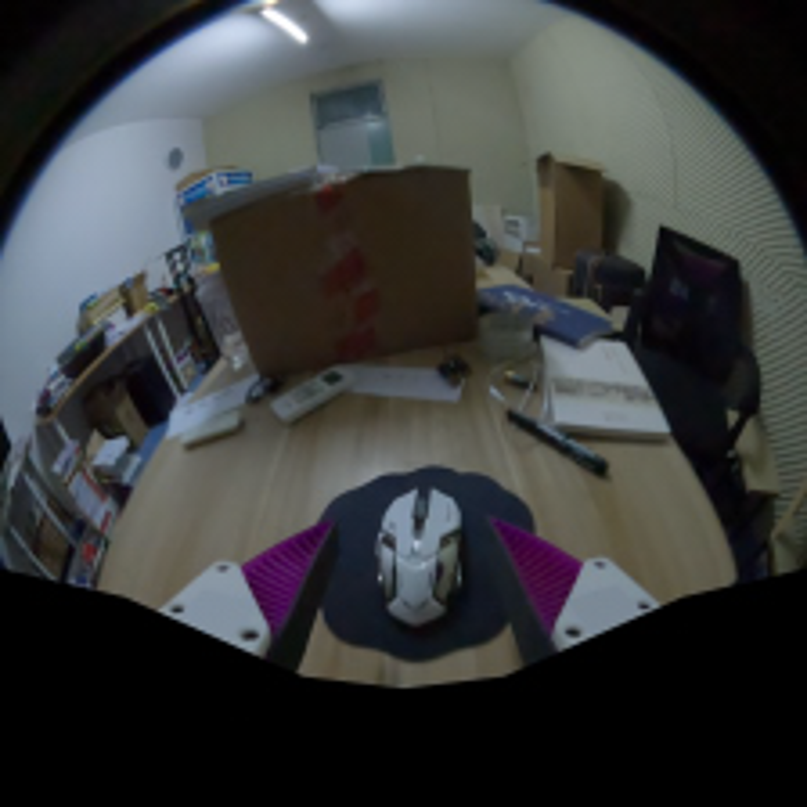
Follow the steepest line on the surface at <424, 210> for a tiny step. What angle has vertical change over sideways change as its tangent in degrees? 89
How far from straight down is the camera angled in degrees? 53
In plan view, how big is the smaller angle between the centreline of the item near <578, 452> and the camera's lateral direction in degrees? 50
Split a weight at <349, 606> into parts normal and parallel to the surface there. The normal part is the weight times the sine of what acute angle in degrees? 89
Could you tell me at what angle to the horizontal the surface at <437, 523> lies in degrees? 19
